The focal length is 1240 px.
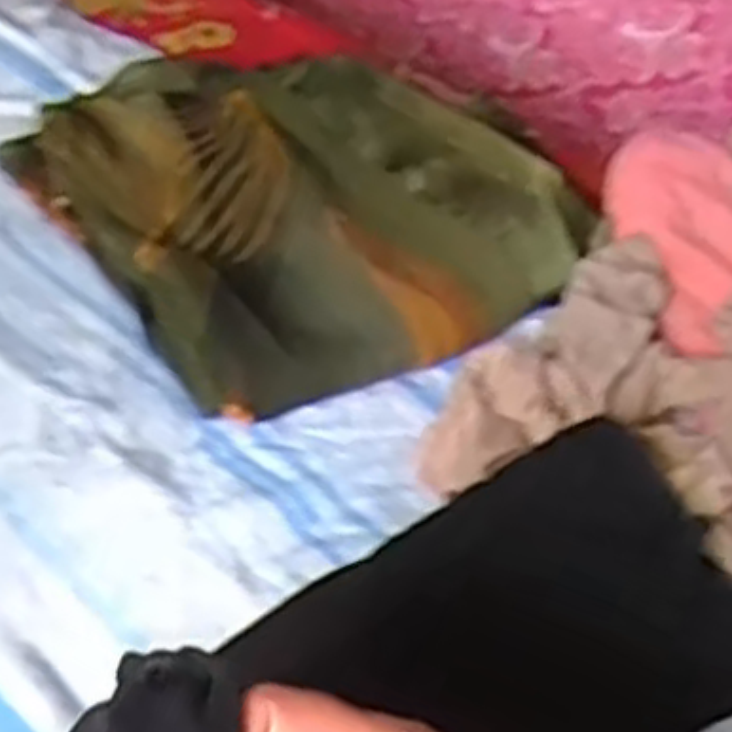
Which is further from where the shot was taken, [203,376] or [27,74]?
[27,74]

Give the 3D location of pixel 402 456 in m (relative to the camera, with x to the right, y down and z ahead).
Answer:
(0.019, 0.047, 0.650)

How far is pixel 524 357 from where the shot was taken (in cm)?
64.1

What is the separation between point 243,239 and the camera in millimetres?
717

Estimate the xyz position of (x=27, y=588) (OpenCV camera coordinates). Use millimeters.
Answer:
(-157, 102, 557)

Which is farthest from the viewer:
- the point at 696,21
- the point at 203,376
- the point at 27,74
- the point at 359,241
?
the point at 696,21

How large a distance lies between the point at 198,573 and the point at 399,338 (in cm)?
18.2

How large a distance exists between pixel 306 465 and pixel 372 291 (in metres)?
0.124

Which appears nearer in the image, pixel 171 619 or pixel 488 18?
pixel 171 619

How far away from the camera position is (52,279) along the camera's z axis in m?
0.711

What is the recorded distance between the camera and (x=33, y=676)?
52.8 centimetres

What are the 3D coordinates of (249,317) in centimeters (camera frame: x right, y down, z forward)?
(-6.2, -2.5, 65.9)

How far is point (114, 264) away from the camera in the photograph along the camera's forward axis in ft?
2.287

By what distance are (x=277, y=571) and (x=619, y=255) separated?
283mm

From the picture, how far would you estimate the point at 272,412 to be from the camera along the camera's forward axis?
64.4 cm

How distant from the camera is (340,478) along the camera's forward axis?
0.626m

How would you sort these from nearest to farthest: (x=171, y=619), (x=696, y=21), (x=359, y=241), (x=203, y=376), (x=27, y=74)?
(x=171, y=619)
(x=203, y=376)
(x=359, y=241)
(x=27, y=74)
(x=696, y=21)

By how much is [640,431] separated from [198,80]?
385 mm

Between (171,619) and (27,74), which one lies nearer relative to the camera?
(171,619)

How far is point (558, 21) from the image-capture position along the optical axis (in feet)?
4.337

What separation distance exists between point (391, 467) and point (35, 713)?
0.224 m

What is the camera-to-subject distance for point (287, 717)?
1.061 feet

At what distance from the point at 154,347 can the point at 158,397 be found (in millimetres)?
28
